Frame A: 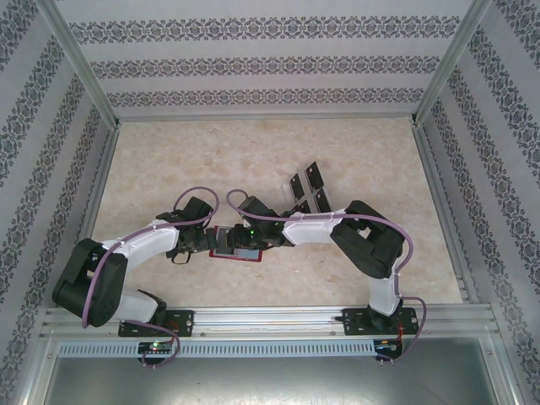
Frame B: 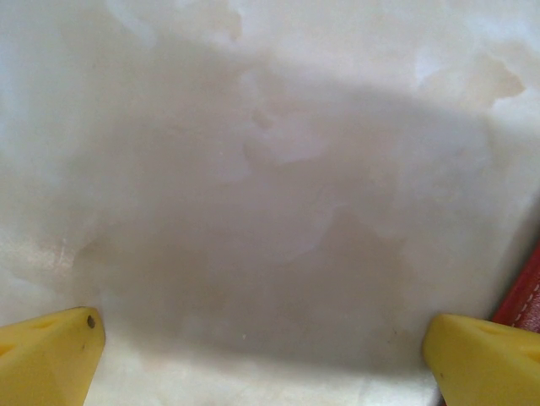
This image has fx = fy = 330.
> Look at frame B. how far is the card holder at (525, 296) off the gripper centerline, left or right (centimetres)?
right: 6.6
